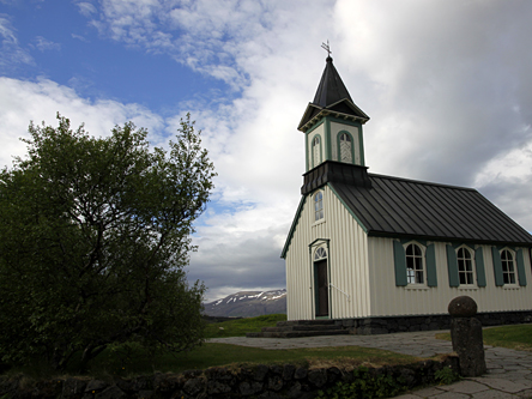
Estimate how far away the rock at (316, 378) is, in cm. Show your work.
Edges: (307, 377), (327, 377)
Physical span: about 29.5 cm
Apparent span = 327 - 307 = 20 px
Focal length: about 420 px
Distance from the camera = focal length * physical span / apparent span = 420 * 29.5 / 20 = 619.5 cm
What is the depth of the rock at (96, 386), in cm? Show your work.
Edges: (86, 385), (107, 385)
Physical span: about 27.8 cm
Apparent span = 107 - 86 = 21 px
Distance from the camera = focal length * physical span / apparent span = 420 * 27.8 / 21 = 556.0 cm
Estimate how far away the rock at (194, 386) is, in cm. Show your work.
Edges: (182, 387), (205, 387)
Physical span: about 30.5 cm
Apparent span = 205 - 182 = 23 px
Distance from the camera = focal length * physical span / apparent span = 420 * 30.5 / 23 = 557.0 cm
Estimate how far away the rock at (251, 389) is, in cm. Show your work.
Edges: (239, 388), (262, 388)
Physical span: about 33.6 cm
Apparent span = 262 - 239 = 23 px
Distance from the camera = focal length * physical span / apparent span = 420 * 33.6 / 23 = 613.6 cm
